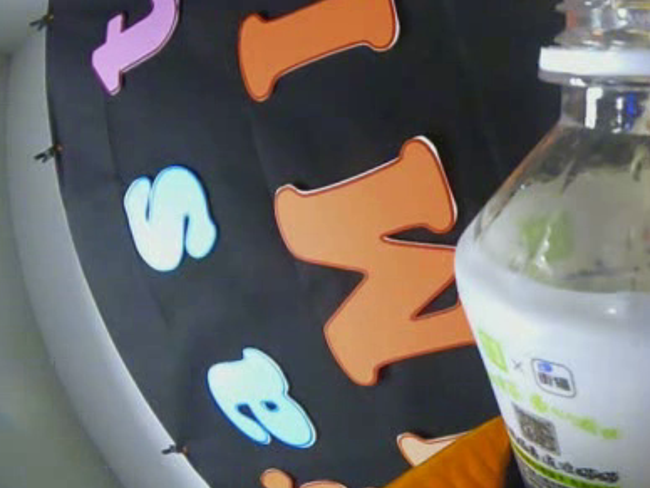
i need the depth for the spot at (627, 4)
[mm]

That's 63 mm.

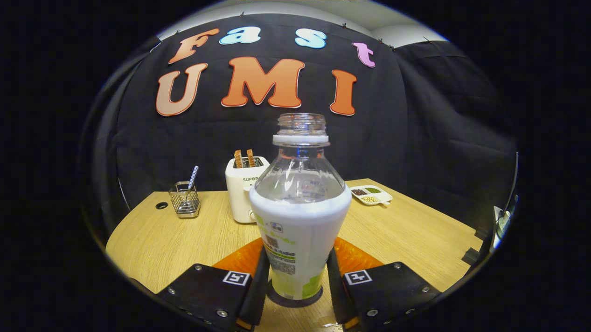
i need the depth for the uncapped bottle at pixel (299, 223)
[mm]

That's 67 mm.

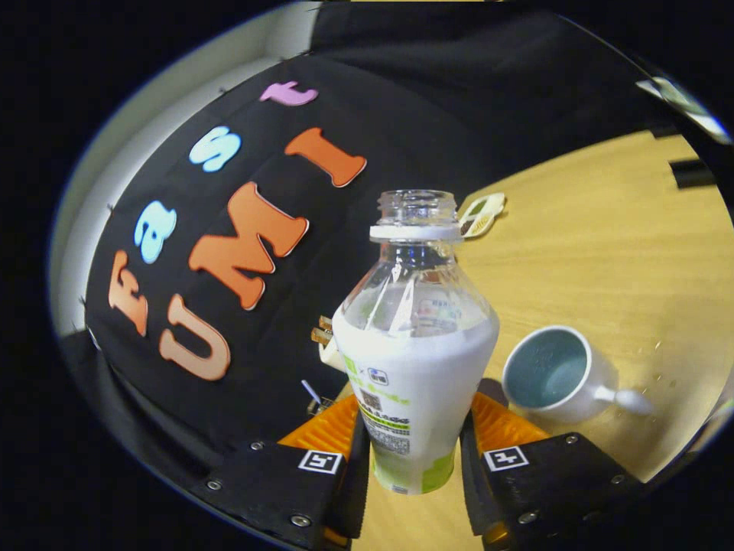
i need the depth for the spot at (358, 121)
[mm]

That's 760 mm.

